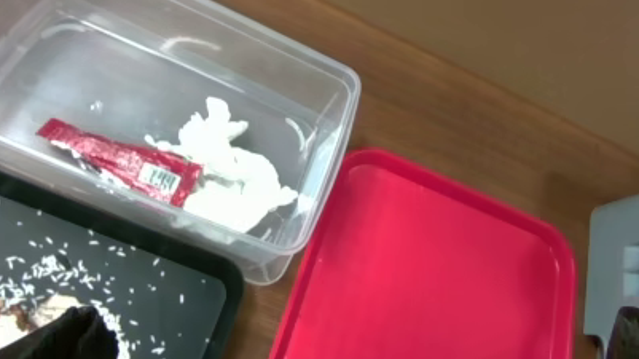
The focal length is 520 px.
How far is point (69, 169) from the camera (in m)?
0.368
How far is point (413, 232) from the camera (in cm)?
54.4
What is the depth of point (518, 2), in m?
0.567
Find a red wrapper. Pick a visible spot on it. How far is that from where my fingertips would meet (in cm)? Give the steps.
Where the fingertips would meet: pixel (357, 333), depth ≈ 9.5 cm
Red wrapper: pixel (155, 171), depth ≈ 44.3 cm
Forward = object depth - fingertip depth = 44.3 - 9.5 = 34.8 cm
Right of the fingertips ≈ -17.7 cm
Down from the fingertips ≈ -1.6 cm
Straight-line distance = sqrt(forward^2 + right^2 + down^2) = sqrt(34.8^2 + (-17.7)^2 + (-1.6)^2) = 39.1 cm
